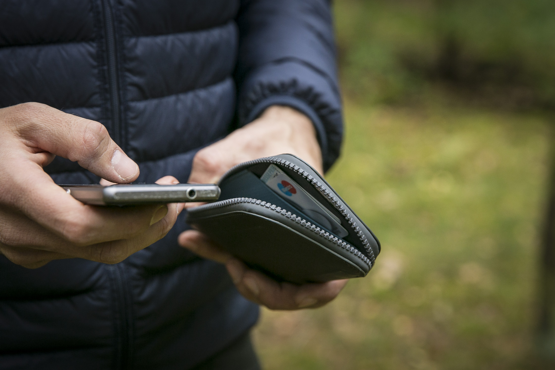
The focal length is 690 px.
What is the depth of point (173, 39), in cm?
62.9
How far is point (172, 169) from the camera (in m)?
0.650
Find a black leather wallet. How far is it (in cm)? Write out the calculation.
Location: (287, 222)
Endpoints: (190, 209), (375, 257)
Span in pixels = √((375 − 190)² + (257 − 209)²) = 191 px
Actual span ≈ 15.1 cm
Depth = focal length × actual span ÷ span in pixels = 690 × 15.1 ÷ 191 = 54.5 cm
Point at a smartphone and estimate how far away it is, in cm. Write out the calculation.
Location: (142, 193)
Endpoints: (68, 193), (219, 192)
Span in pixels = √((219 − 68)² + (193 − 192)²) = 151 px
Actual span ≈ 9.6 cm
Depth = focal length × actual span ÷ span in pixels = 690 × 9.6 ÷ 151 = 43.9 cm
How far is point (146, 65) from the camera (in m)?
0.611
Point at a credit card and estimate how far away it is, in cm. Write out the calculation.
Location: (302, 199)
Endpoints: (266, 171), (345, 235)
Span in pixels = √((345 − 266)² + (235 − 171)²) = 102 px
Actual span ≈ 8.2 cm
Depth = focal length × actual span ÷ span in pixels = 690 × 8.2 ÷ 102 = 55.5 cm
